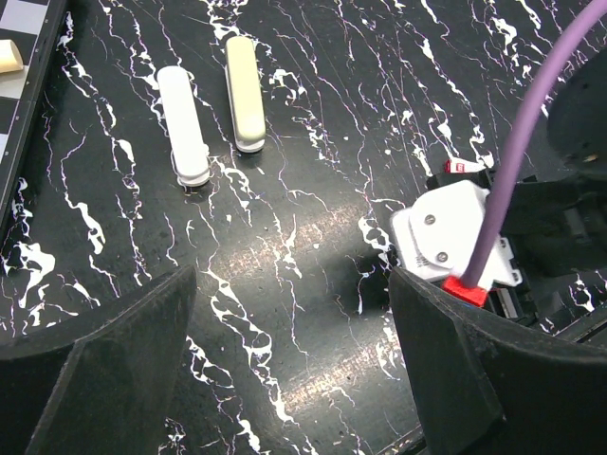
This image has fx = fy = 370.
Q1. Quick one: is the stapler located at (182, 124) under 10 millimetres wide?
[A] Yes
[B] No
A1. B

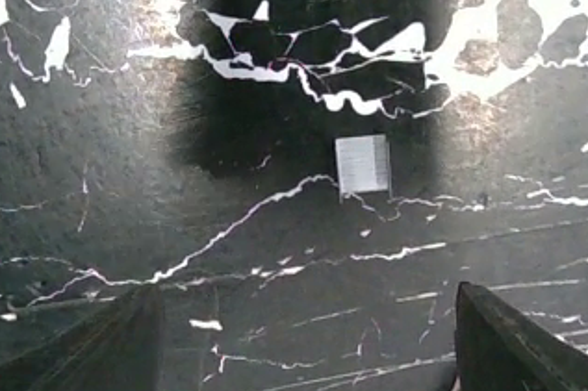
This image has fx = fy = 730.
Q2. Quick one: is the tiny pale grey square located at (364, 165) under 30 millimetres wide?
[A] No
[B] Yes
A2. B

